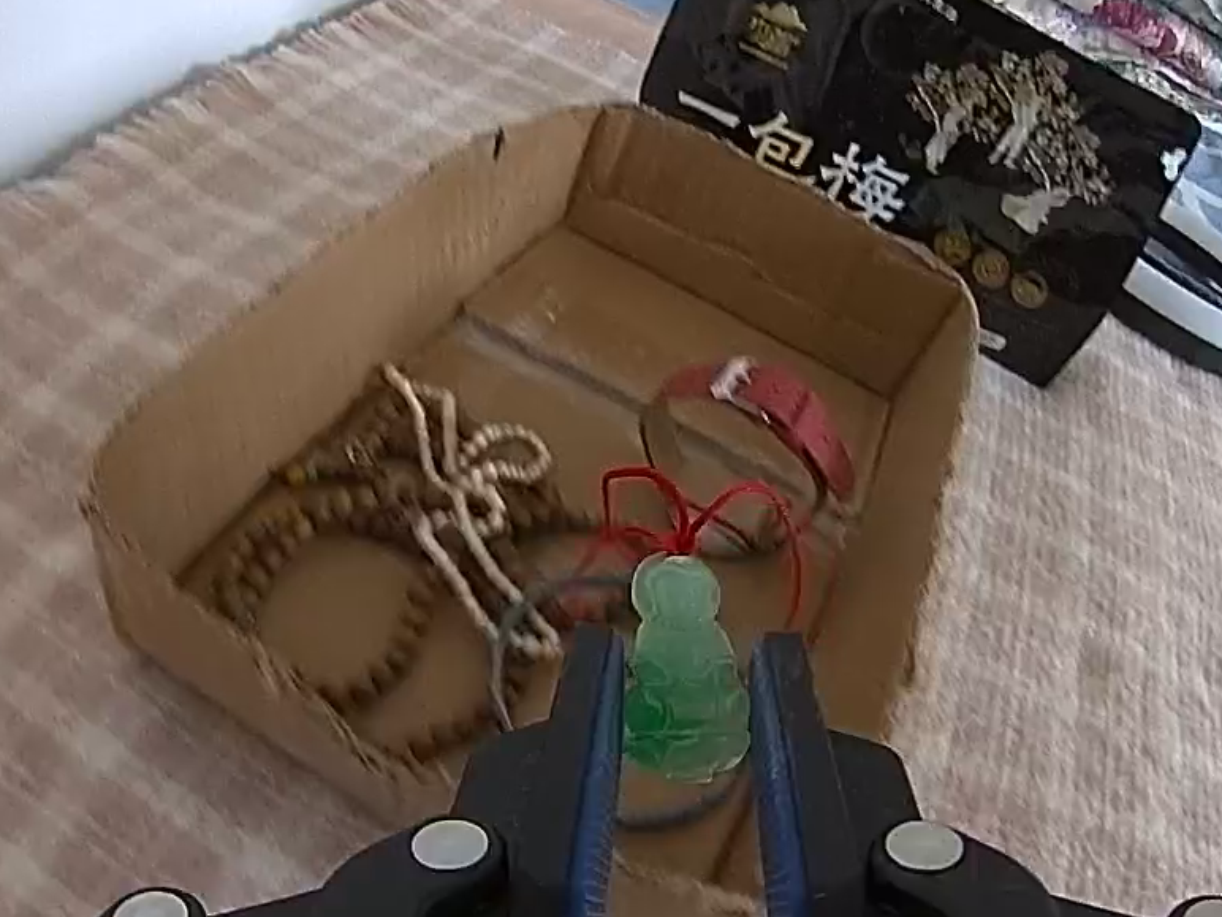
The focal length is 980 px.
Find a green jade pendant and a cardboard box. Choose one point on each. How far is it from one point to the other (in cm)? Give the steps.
Green jade pendant: pixel (679, 686), depth ≈ 11.9 cm
Cardboard box: pixel (575, 257), depth ≈ 37.8 cm
Offset across the image ≈ 10.2 cm
Depth offset = 37.8 - 11.9 = 25.9 cm
Straight-line distance = √(offset across the image² + depth offset²) = √(10.2² + 25.9²) = 27.8 cm
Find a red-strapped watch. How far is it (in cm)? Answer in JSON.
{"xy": [751, 387], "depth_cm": 26.9}
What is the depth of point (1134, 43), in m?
1.062
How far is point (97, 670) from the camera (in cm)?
20.4
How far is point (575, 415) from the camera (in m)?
0.317
